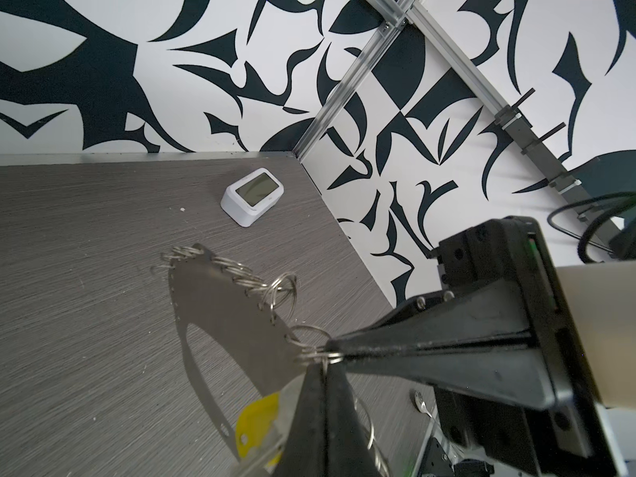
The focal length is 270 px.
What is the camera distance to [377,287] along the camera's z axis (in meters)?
0.727

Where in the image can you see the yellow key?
[257,417]

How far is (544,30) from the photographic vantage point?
477 mm

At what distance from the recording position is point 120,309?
0.359 meters

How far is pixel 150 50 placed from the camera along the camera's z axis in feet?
1.267

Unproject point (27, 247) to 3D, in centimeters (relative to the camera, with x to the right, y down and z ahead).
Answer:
(-35.5, 1.0, 33.3)

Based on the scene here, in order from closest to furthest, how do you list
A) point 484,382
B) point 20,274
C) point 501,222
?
point 484,382 → point 501,222 → point 20,274

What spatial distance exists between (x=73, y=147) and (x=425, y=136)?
27.40 inches

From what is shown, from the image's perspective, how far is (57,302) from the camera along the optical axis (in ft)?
1.068

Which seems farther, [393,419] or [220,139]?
[220,139]

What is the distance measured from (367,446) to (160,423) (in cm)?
36.5

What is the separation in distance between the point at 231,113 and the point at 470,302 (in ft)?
1.964

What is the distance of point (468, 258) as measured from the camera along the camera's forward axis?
0.140 meters

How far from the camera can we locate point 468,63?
0.539 m

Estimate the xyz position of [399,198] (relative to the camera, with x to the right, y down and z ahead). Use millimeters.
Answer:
(221, -103, 712)

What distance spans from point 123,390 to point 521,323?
1.315 feet

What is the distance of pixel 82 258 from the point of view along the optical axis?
1.185ft

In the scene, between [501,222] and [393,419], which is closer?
[501,222]
